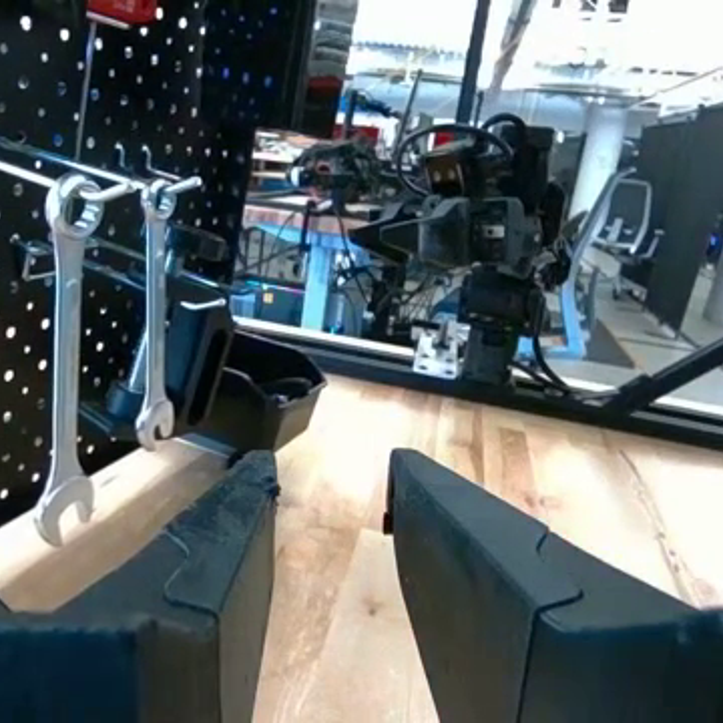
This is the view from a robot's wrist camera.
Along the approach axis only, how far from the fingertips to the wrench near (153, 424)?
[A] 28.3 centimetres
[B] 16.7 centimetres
B
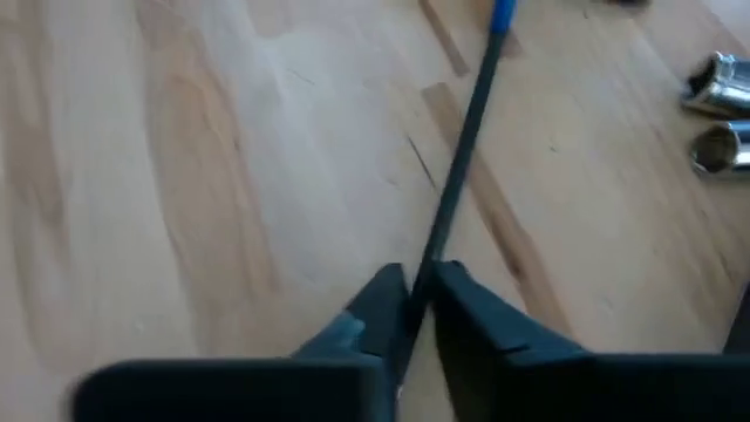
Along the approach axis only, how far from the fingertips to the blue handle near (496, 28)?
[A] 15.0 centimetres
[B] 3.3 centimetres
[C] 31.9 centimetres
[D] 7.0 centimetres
B
